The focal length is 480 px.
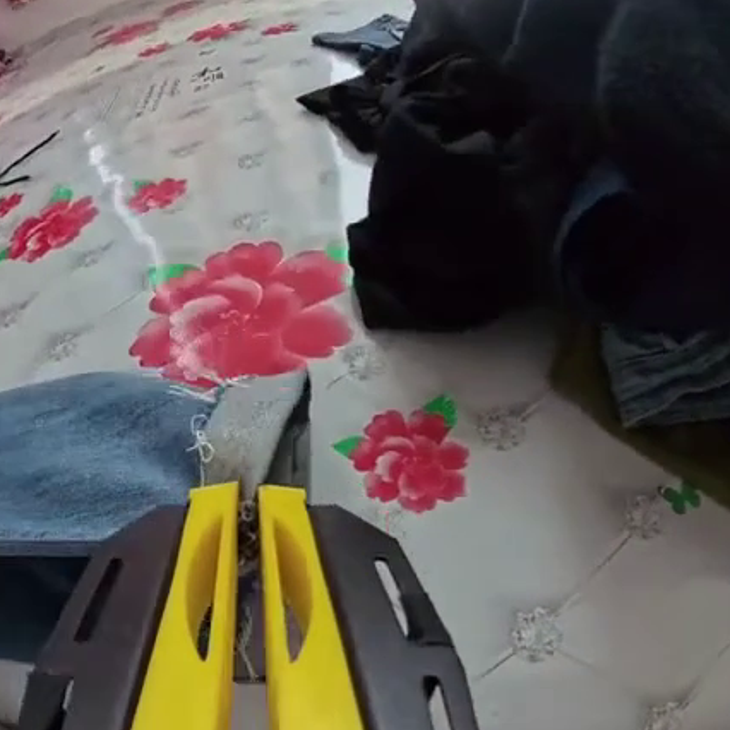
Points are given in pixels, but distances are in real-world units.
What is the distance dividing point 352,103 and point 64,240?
46.2 centimetres

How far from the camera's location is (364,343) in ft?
1.51

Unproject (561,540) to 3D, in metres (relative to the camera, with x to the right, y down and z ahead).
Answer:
(0.156, 0.123, 0.349)

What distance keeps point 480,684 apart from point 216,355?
36.6cm

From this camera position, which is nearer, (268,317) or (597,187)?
(597,187)

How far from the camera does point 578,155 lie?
36.1cm

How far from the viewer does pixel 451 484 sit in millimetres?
375

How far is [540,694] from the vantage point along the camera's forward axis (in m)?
0.28

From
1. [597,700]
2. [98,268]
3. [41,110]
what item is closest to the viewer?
[597,700]

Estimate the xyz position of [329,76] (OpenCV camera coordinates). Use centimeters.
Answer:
(-3.2, -55.9, 88.2)

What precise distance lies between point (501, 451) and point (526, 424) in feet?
0.12

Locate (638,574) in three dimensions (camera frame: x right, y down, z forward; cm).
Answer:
(22.2, 14.2, 33.3)

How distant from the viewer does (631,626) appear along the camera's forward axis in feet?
1.01

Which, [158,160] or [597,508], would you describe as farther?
[158,160]

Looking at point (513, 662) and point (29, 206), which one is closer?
point (513, 662)

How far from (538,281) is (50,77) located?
5.380ft

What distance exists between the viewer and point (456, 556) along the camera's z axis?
0.34 meters

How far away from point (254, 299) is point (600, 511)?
1.245 feet

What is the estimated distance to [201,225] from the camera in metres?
0.60

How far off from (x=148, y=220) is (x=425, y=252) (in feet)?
1.34

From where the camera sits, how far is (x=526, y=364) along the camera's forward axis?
0.45 m

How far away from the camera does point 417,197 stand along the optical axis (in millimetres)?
409

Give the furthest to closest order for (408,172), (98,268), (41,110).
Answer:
(41,110)
(98,268)
(408,172)
